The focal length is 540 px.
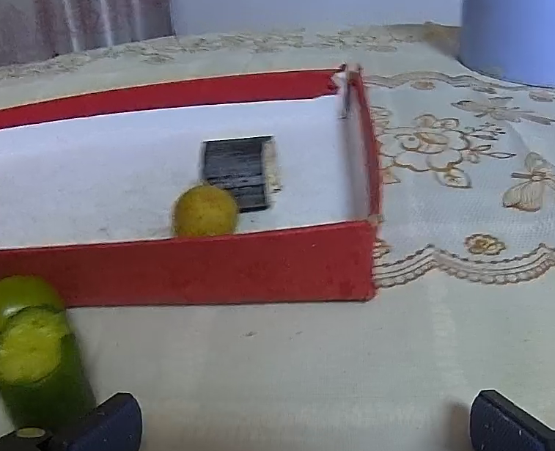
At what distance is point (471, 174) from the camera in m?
0.288

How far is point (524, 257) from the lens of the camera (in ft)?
0.724

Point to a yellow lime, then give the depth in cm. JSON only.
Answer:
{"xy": [206, 212], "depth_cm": 23.0}

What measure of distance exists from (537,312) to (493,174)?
0.115m

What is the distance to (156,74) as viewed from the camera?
0.519 meters

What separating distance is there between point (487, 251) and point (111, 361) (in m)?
0.161

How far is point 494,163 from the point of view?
298 millimetres

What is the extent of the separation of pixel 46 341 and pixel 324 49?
46.6cm

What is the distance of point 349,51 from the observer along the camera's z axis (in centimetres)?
53.6

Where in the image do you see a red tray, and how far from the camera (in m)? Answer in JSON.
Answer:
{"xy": [166, 278], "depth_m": 0.203}

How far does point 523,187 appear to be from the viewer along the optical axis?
271mm

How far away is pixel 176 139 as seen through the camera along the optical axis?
351 millimetres

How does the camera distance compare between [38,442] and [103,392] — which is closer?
[38,442]

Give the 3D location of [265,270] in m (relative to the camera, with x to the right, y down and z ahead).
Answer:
(-0.004, 0.016, 0.199)

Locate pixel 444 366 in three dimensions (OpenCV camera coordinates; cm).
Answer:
(5.6, 4.7, 17.3)

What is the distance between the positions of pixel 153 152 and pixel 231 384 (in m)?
0.199

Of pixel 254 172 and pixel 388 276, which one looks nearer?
pixel 388 276

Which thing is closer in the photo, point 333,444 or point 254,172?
point 333,444

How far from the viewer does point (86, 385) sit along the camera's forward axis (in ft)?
0.523
